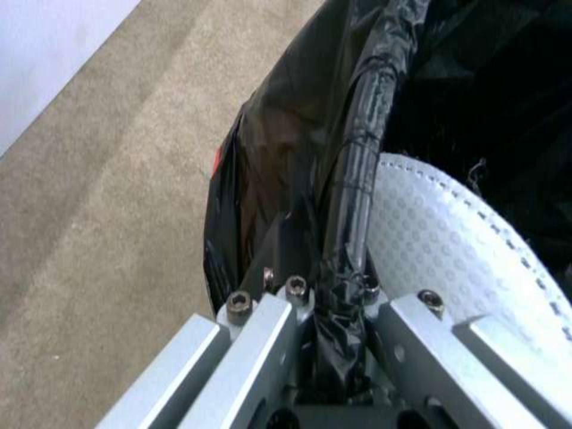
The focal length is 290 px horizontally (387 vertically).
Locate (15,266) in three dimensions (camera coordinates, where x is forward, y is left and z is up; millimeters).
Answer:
(383, 355, -53)

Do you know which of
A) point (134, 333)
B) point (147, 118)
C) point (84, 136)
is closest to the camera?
point (134, 333)

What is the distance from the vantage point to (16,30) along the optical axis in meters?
0.371

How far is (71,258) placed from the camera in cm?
41.0

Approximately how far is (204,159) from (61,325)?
29.4cm

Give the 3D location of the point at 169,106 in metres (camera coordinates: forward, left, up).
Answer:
(0.576, 0.229, 0.157)

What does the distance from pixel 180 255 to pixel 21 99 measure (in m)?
0.276

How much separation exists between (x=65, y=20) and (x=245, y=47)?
38.6 centimetres

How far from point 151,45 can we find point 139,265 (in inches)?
14.78

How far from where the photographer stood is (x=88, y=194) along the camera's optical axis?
45.2 cm

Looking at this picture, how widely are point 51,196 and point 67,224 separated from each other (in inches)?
1.63

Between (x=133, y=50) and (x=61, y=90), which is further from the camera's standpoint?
(x=133, y=50)

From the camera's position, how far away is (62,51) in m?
0.463

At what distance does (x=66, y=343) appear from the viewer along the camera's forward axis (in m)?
0.371

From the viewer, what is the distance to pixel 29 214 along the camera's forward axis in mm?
412

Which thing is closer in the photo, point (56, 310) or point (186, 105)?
point (56, 310)

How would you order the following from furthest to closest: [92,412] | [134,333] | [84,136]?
[84,136] > [134,333] > [92,412]

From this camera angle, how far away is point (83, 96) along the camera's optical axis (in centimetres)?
51.1

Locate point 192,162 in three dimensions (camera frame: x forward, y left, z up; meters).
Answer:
(0.549, 0.174, 0.070)

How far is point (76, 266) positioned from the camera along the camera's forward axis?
1.342 feet

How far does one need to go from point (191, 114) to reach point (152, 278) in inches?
10.61

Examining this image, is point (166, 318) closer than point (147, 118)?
Yes

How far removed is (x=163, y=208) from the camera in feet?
1.613
